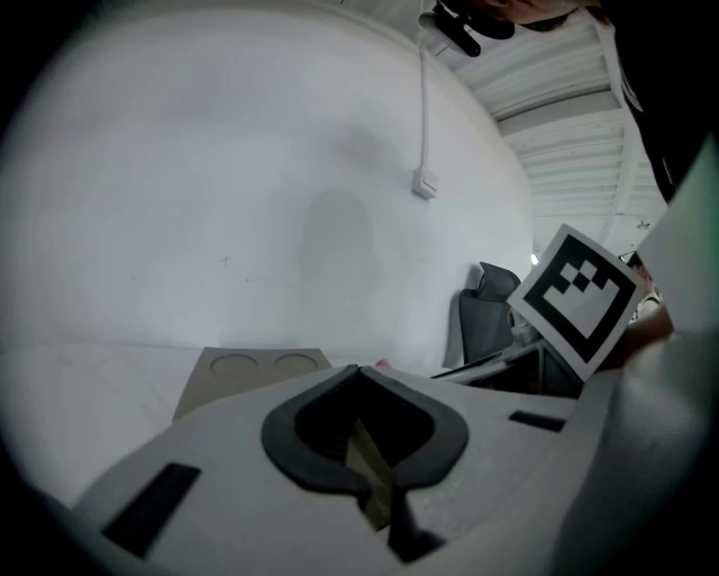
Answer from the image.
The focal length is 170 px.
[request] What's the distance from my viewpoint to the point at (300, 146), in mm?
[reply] 361 mm
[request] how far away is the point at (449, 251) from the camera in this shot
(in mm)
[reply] 666 mm
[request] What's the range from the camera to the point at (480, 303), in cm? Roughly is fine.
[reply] 70 cm
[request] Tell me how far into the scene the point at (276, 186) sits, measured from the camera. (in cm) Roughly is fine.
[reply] 35 cm
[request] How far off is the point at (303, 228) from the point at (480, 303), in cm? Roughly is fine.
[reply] 80 cm
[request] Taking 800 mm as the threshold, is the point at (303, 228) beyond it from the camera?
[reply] no
